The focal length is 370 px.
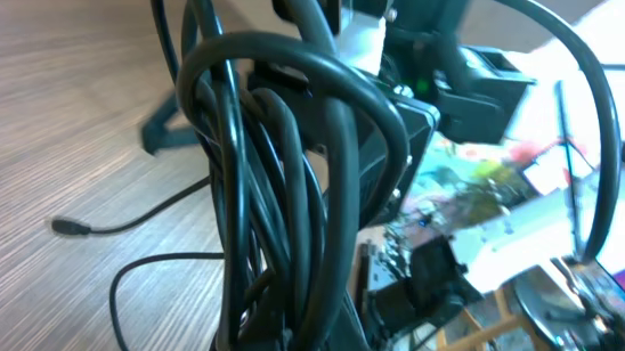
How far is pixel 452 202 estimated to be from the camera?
101.34 inches

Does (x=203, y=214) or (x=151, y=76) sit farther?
(x=151, y=76)

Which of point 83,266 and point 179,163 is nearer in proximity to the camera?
point 83,266

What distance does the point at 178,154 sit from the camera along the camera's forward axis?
17.56 inches

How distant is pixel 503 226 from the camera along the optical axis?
16.97 inches

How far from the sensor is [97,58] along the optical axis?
0.440 meters

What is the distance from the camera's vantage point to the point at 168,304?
32.7 centimetres

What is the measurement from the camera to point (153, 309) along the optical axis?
31.5 cm

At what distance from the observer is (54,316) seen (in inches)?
10.21

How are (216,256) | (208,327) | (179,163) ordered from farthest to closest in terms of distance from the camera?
1. (179,163)
2. (216,256)
3. (208,327)

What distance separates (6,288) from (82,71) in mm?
260

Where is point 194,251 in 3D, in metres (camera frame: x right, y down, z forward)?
(-0.122, 0.078, 0.381)

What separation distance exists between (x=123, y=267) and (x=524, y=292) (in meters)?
1.818

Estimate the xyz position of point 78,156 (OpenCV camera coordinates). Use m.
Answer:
(-0.224, -0.018, 0.345)

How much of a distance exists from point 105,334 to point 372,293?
34.4 centimetres

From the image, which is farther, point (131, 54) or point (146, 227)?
point (131, 54)

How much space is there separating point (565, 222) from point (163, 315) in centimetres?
41.1

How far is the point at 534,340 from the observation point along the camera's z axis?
166.2cm

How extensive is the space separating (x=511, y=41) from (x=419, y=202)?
1957 mm

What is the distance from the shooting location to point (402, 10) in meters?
0.233

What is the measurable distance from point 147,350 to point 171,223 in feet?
0.415

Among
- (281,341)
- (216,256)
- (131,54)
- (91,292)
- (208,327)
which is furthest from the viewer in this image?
(131,54)

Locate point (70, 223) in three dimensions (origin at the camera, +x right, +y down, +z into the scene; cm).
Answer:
(-20.3, 4.1, 30.4)
